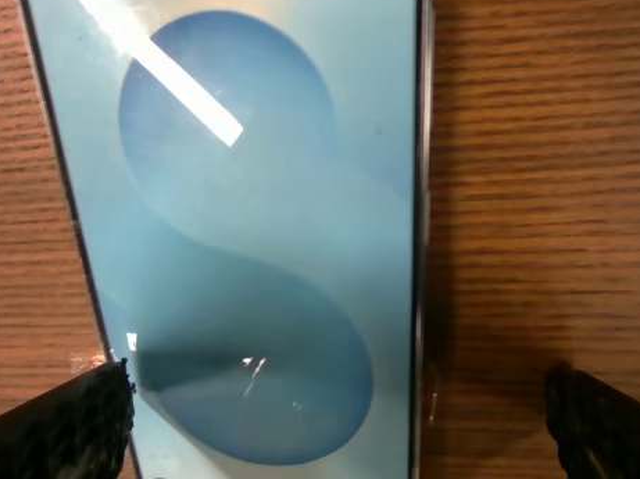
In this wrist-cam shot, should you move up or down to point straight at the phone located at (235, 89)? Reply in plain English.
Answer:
The answer is up.
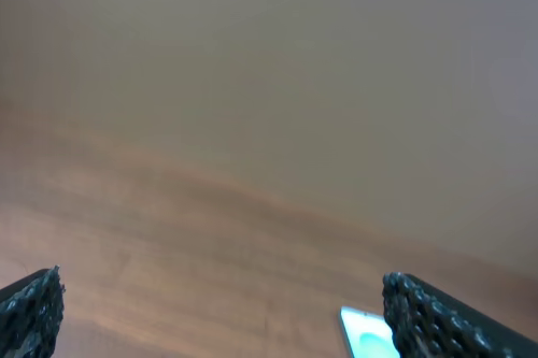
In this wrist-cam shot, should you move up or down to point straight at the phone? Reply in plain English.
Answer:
The answer is down.
